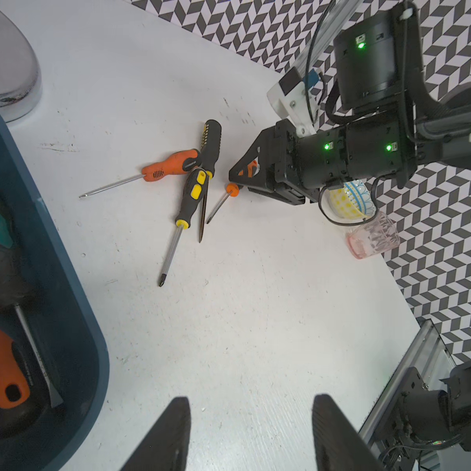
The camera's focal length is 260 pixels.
The off-center distance of the orange screwdriver at (183, 161) from the gripper centerline is 6.7 cm to the left.
In tool coordinates, the vertical delta from the gripper's pointing axis to the orange screwdriver at (183, 161) is 3.2 cm up.
To be level with the orange screwdriver at (183, 161), the gripper must still advance 28.7 cm.
